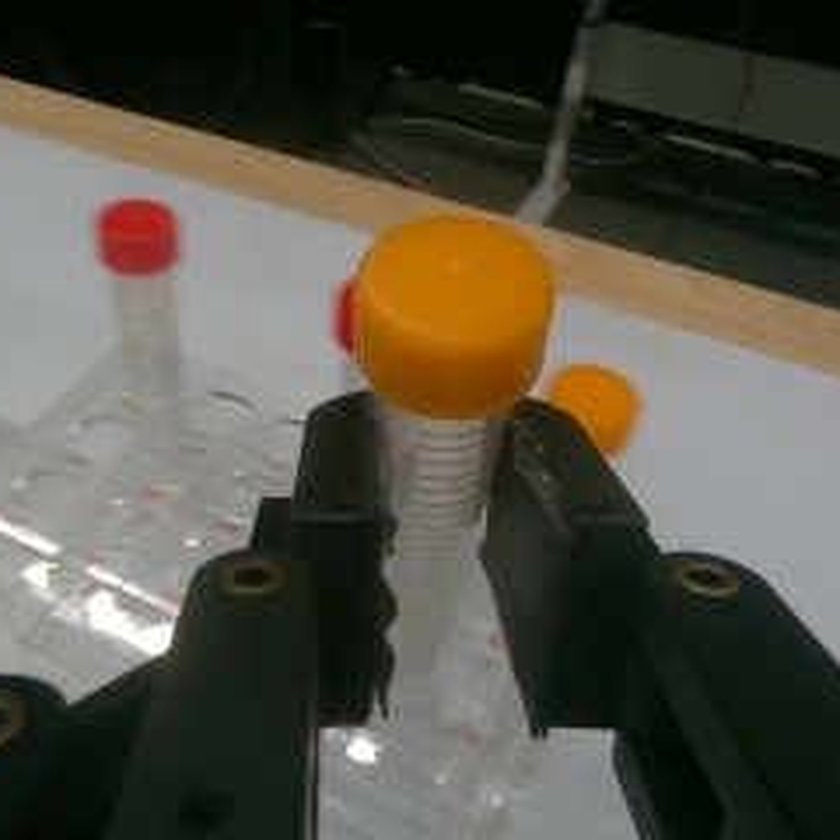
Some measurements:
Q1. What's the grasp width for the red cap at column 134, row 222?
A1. Roughly 1.8 centimetres.

